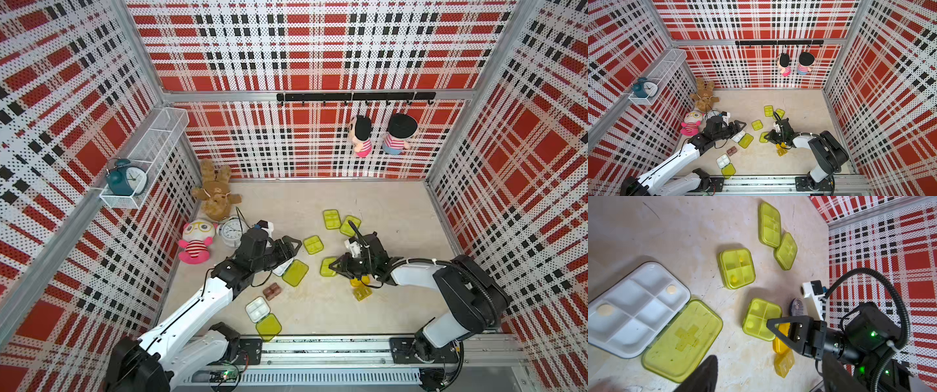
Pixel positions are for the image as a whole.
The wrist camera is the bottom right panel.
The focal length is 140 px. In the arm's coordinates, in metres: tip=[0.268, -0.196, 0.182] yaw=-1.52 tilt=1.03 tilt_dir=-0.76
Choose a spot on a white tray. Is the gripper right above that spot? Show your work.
White tray: pixel (627, 309)
Spot straight below the gripper: (680, 333)
Offset right in the picture: about -0.059 m
Offset up in the picture: about 0.033 m
Picture right, in the arm's axes = (cos(yaw), sin(yaw)) = (cos(-1.52), sin(-1.52)) = (0.051, -0.999)
Picture up, in the arm's axes = (-sin(yaw), cos(yaw)) = (0.999, 0.051)
Move = offset right * picture right + offset up * picture up = -0.059 * (0.051, -0.999) + 0.033 * (0.999, 0.051) = (0.030, 0.061) m
New position = tip + move = (0.268, -0.196) + (0.030, 0.061) = (0.298, -0.135) m
Distance to move = sqrt(0.030^2 + 0.061^2) = 0.068 m
Lined up (within 0.02 m)? 0.068 >= 0.02, so no
